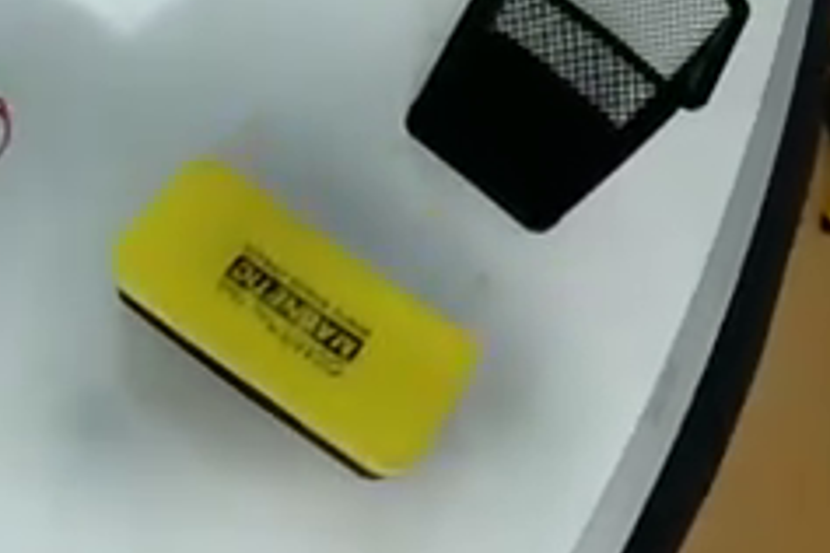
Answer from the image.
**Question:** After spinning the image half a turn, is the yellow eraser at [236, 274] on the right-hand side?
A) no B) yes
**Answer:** B

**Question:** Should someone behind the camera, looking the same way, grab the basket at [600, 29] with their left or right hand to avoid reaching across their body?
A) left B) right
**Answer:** B

